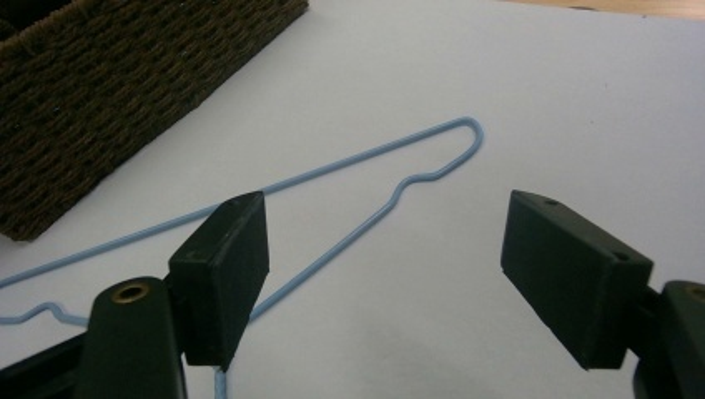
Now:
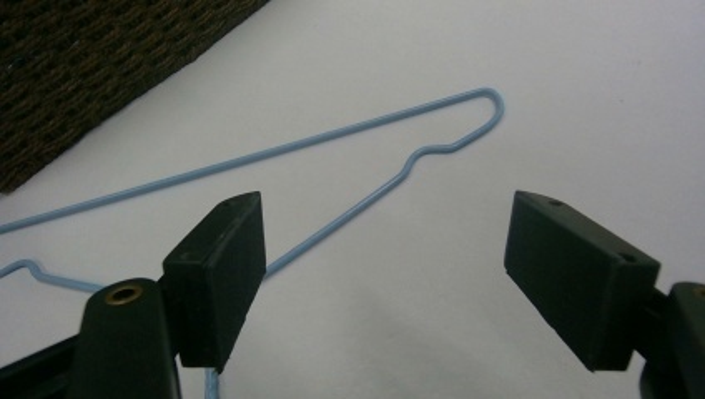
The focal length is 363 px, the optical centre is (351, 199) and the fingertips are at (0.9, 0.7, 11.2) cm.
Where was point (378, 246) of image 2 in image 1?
[372, 272]
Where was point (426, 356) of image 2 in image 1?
[420, 374]
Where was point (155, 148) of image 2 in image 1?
[164, 191]
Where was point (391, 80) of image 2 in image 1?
[378, 115]
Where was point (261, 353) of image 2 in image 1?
[266, 380]
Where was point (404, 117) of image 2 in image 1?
[391, 149]
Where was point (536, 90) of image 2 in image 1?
[512, 116]
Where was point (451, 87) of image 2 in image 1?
[433, 118]
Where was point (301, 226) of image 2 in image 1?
[300, 257]
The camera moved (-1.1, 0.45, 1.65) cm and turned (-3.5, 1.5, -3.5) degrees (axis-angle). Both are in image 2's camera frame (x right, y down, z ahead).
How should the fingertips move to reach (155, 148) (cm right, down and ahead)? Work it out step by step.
Same point in image 1: (164, 191)
Lens distortion: small
With the camera's turn undone = (164, 191) rotated by (3.5, -1.5, 3.5) degrees = (153, 157)
Parallax in y = 157 − 148 = 9 px, too small to triangulate
Depth by eye ≈ 27.9 cm
Right of the camera = (x − centre x) × depth / focal length = (155 − 351) × 27.9 / 363 = -15.1 cm
Down from the camera = (y − centre y) × depth / focal length = (148 − 199) × 27.9 / 363 = -3.9 cm
From the fingertips = (right, down, depth) − fingertips = (-15.1, -3.9, 27.9) − (0.9, 0.7, 11.2) = (-16.0, -4.6, 16.7) cm
Between the fingers? no
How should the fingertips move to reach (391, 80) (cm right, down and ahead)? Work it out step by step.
Same point in image 1: (378, 115)
Lens distortion: small
With the camera's turn undone = (378, 115) rotated by (3.5, -1.5, 3.5) degrees = (375, 93)
Parallax in x = 375 − 391 = -16 px
Pixels from centre = 375 − 351 = 24 px
Depth = (focal length × move right − pixels from centre × move ahead) / parallax = (363 × (-1.1) − 24 × 1.65) / (-16) = (-399.3 − 39.6) / (-16) = -438.9 / (-16) = 27.4 cm
Right of the camera = (x − centre x) × depth / focal length = (391 − 351) × 27.4 / 363 = 3.0 cm
Down from the camera = (y − centre y) × depth / focal length = (80 − 199) × 27.4 / 363 = -9.0 cm
From the fingertips = (right, down, depth) − fingertips = (3.0, -9.0, 27.4) − (0.9, 0.7, 11.2) = (2.1, -9.7, 16.2) cm
Between the fingers? no
